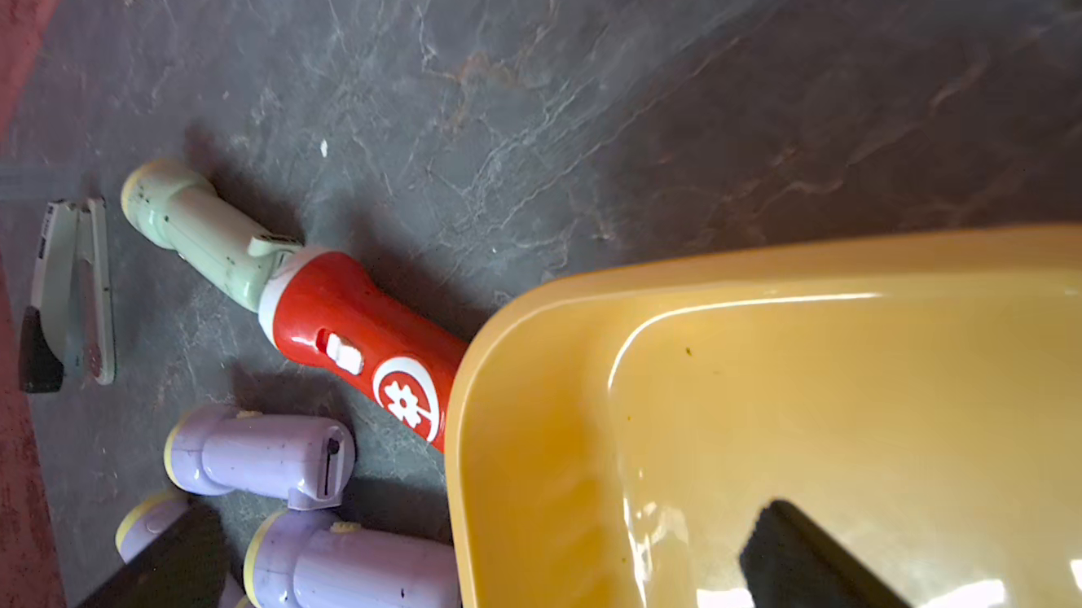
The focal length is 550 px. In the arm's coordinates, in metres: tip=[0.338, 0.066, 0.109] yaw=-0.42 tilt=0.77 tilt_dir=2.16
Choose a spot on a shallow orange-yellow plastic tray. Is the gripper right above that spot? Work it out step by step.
Shallow orange-yellow plastic tray: at (999, 396)
Going straight down, the gripper lands at: (683, 387)
Offset right in the picture ≈ 0.070 m
Offset up in the picture ≈ 0.013 m
Picture right, in the arm's axes = (cos(yaw), sin(yaw)) = (cos(-0.42), sin(-0.42)) = (0.913, -0.408)
Picture up, in the arm's axes = (-sin(yaw), cos(yaw)) = (0.408, 0.913)
Move = offset right × picture right + offset up × picture up = 0.070 × (0.913, -0.408) + 0.013 × (0.408, 0.913) = (0.069, -0.017) m
Goal = tip + move = (0.338, 0.066) + (0.069, -0.017) = (0.407, 0.049) m
Length of the move = √(0.069² + (-0.017)²) = 0.071 m
Lined up (within 0.02 m)? 0.071 ≥ 0.02, so no
